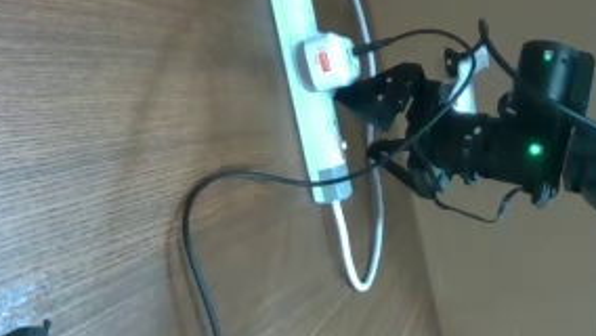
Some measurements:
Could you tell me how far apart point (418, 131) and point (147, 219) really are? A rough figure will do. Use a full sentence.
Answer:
The distance separating point (418, 131) and point (147, 219) is roughly 0.28m.
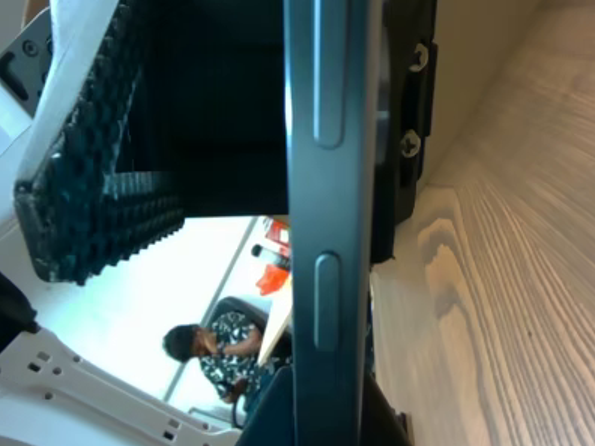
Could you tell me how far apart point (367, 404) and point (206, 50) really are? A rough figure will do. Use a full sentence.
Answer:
The distance separating point (367, 404) and point (206, 50) is roughly 0.09m.
